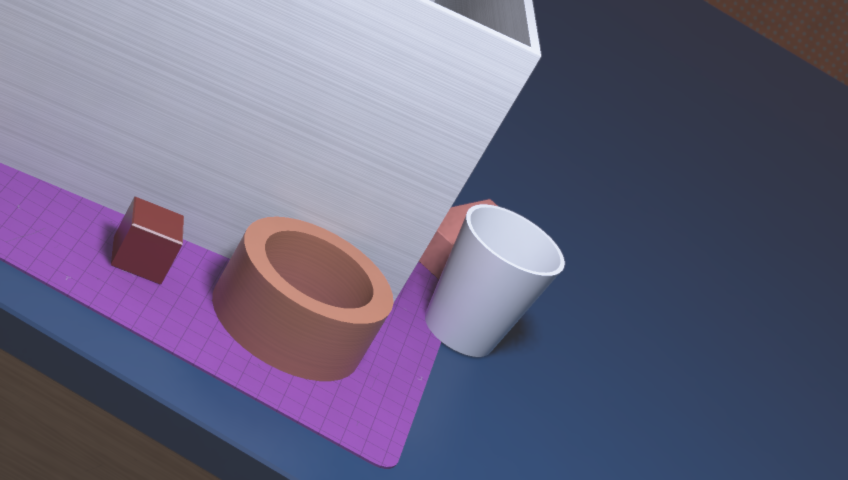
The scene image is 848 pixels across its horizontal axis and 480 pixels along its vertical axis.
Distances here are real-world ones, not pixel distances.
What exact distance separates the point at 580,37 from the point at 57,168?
0.789m

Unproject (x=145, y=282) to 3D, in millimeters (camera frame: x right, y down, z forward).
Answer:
(-173, 26, 1388)

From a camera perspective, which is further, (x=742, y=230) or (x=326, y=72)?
(x=742, y=230)

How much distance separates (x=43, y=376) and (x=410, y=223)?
58.26 inches

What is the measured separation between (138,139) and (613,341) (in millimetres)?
410

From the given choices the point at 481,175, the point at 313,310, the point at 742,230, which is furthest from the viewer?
the point at 742,230

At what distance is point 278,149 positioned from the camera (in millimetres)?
1420

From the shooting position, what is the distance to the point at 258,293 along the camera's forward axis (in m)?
1.368

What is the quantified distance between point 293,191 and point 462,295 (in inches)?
5.43

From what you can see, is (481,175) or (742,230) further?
(742,230)

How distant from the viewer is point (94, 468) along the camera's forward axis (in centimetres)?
273.8

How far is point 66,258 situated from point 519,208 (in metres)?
0.473

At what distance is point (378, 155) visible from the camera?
56.06 inches

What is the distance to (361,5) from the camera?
1.370 m

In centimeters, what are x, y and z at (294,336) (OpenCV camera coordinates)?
(-7.9, 5.9, 136.9)

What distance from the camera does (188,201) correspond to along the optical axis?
4.716 ft

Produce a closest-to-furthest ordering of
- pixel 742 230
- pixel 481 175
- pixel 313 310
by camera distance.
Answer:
pixel 313 310
pixel 481 175
pixel 742 230

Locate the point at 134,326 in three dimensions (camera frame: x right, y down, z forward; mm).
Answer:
(-174, 52, 1343)

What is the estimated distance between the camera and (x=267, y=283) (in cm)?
136.3

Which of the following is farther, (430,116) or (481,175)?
(481,175)

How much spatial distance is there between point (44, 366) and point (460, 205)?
1.347 ft

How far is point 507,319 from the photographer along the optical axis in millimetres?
1493

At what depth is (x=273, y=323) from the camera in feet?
4.487
